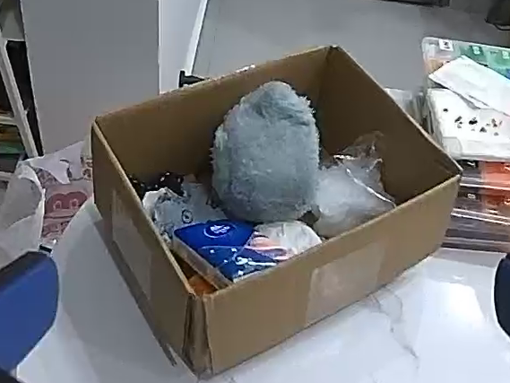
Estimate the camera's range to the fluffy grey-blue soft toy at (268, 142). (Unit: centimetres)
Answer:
45.0
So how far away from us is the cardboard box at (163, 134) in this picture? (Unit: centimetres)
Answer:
47.4
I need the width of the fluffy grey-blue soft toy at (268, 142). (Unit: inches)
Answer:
2.9
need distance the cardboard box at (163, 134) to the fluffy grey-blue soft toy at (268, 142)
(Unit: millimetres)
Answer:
80
